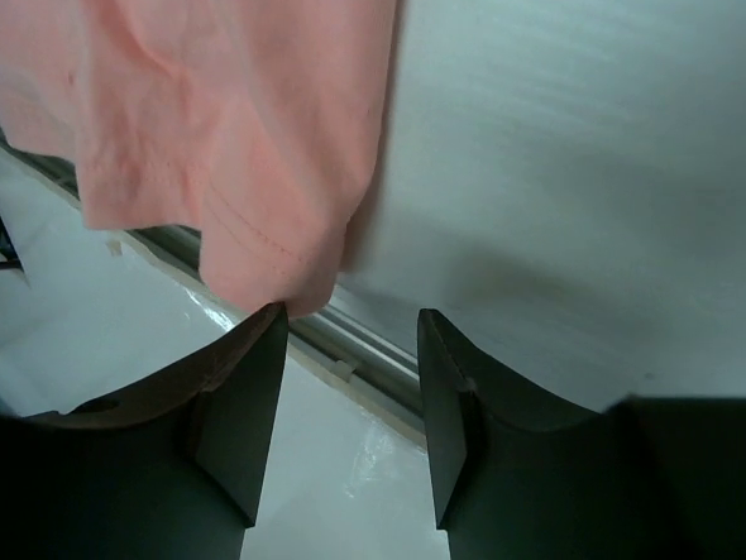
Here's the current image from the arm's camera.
Is my end effector aligned on the pink cloth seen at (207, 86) inside 3cm? Write 1 for yes and 0 for no.

0

How far ahead of your fingertips is the pink cloth, counting only the way the gripper faces (cm)?

5.6cm

